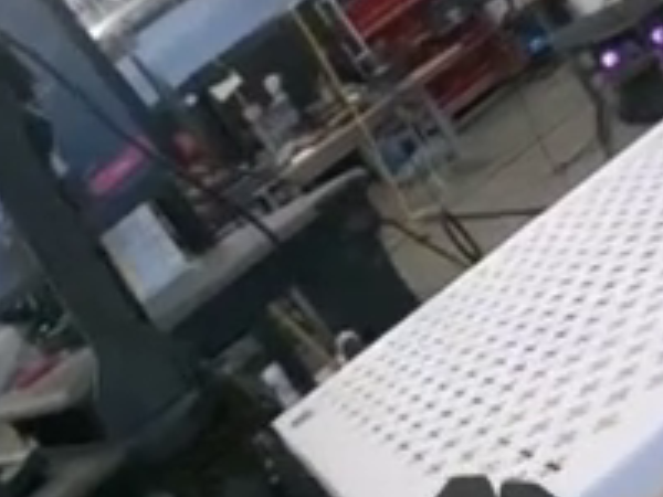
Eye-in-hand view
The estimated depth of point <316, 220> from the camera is 1.27 m.
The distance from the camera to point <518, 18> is 4.64 m.
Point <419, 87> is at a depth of 4.67 m.
